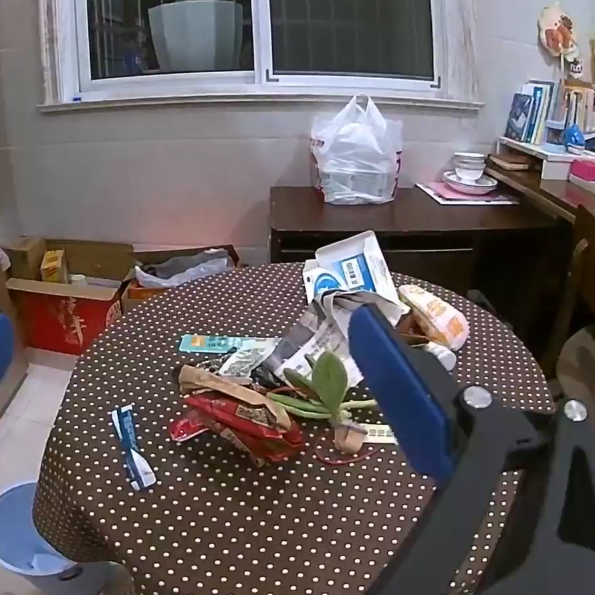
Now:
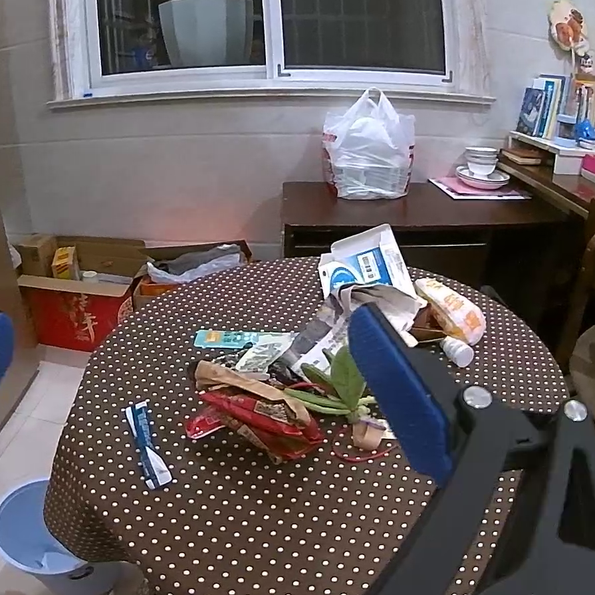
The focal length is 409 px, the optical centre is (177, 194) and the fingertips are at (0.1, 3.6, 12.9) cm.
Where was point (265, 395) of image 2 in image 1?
[246, 400]
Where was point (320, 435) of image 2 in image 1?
[301, 438]
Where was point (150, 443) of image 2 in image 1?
[135, 445]
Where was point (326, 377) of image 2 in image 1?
[308, 382]
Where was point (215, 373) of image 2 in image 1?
[199, 378]
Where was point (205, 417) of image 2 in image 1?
[189, 420]
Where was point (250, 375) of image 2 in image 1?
[233, 379]
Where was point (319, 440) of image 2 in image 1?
[301, 443]
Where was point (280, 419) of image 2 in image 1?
[261, 423]
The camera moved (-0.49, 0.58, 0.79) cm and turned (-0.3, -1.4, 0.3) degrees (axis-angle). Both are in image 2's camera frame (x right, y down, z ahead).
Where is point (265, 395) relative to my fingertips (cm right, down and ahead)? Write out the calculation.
In image 1: (246, 400)
Lens distortion: too large to triangulate
Depth by eye: about 27.9 cm
Right of the camera: about 6.7 cm
Down from the camera: about 15.3 cm
From the fingertips = (right, down, depth) - fingertips = (6.7, 15.3, 27.9) - (0.1, 3.6, 12.9) = (6.6, 11.7, 15.0) cm
Is that point where the fingertips would close? no
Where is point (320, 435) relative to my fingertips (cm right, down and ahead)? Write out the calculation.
In image 1: (301, 438)
Lens distortion: too large to triangulate
Depth by eye: about 28.2 cm
Right of the camera: about 11.9 cm
Down from the camera: about 20.0 cm
From the fingertips = (right, down, depth) - fingertips = (11.9, 20.0, 28.2) - (0.1, 3.6, 12.9) = (11.8, 16.4, 15.3) cm
Is that point where the fingertips would close? no
